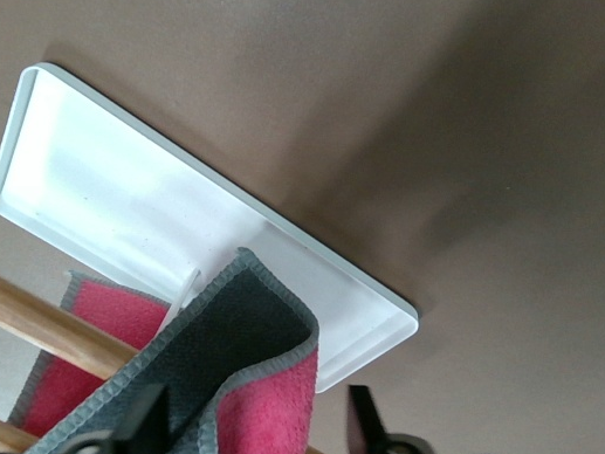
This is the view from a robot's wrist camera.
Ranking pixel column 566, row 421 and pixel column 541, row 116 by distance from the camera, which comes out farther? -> Pixel column 566, row 421 is further away.
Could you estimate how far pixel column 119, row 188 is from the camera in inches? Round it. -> The camera is 9 inches from pixel column 119, row 188.
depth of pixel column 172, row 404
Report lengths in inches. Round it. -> Somewhere near 6 inches.
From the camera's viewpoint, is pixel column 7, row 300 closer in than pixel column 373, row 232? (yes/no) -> yes
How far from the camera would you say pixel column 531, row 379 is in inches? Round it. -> That's 11 inches.
